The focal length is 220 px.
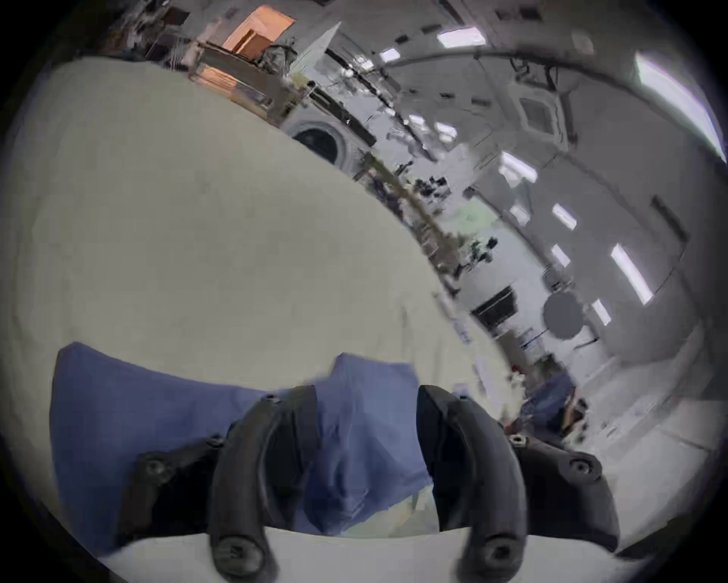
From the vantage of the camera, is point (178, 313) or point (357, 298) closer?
point (178, 313)

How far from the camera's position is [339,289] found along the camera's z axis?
32.9cm

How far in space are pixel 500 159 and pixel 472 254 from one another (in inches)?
190.05

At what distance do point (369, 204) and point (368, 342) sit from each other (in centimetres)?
76.3

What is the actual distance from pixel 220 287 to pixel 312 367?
0.389ft

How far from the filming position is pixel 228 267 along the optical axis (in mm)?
190

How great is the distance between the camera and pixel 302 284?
0.269m

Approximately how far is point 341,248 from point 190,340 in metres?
0.330

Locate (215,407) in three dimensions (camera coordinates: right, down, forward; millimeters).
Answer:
(-100, 77, 109)

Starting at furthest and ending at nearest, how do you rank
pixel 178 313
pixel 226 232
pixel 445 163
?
pixel 445 163 > pixel 226 232 > pixel 178 313

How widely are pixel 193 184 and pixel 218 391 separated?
0.828 ft

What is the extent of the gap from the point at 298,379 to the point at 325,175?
70.2 cm

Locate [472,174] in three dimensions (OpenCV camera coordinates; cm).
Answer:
(355.0, -386.9, 587.7)

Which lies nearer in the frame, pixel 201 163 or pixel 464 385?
pixel 201 163

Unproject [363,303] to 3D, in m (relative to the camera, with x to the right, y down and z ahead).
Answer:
(-0.002, 0.018, 0.358)

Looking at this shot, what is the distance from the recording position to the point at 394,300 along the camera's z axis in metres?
0.464

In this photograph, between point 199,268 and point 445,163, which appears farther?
point 445,163

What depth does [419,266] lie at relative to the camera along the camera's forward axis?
2.958ft

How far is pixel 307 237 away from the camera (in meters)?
0.345

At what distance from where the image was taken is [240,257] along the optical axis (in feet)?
0.688

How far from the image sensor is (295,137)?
3.740 feet

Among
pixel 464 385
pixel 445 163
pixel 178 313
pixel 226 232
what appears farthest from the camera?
pixel 445 163

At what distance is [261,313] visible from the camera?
195 millimetres
